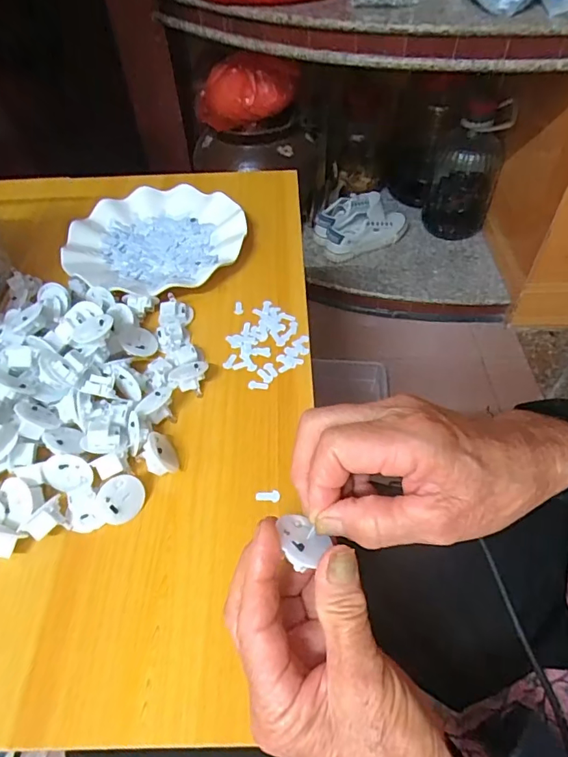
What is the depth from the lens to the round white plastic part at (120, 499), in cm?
33.0
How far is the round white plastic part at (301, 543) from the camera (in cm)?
24.7
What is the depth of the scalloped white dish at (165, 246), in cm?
51.4
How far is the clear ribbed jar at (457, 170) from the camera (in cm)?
118.8
